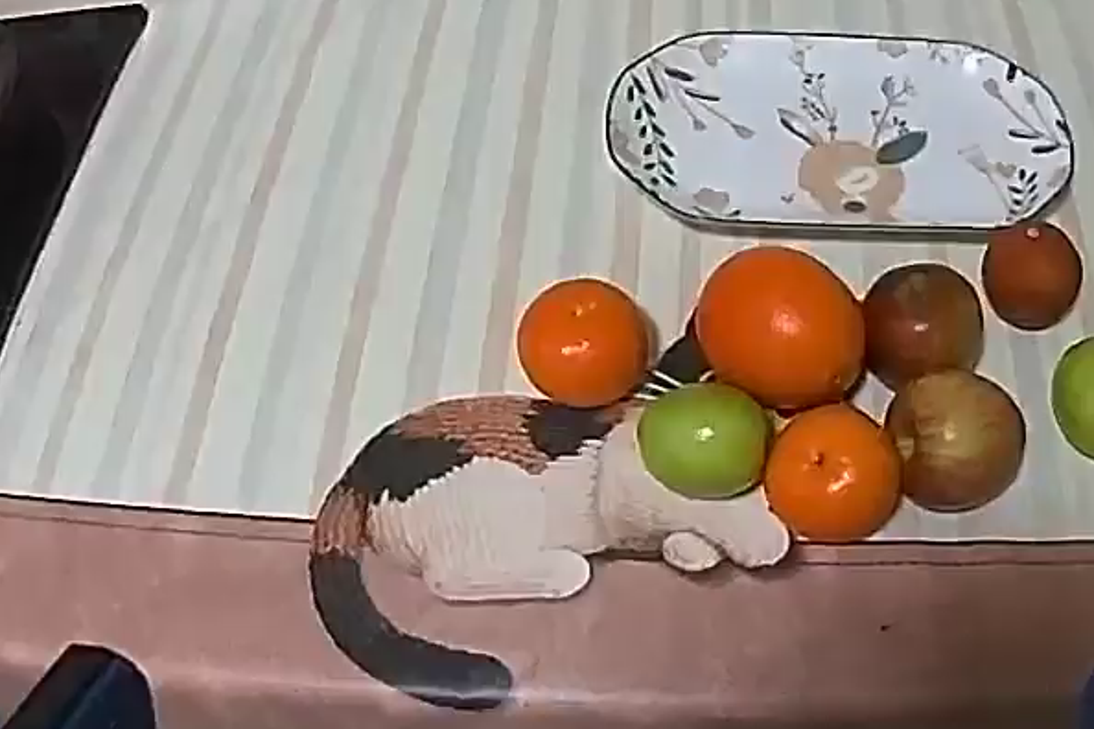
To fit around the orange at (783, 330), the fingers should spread 86 millimeters.
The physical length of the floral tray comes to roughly 284 millimeters.
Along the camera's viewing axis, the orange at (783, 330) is 527 millimeters out.
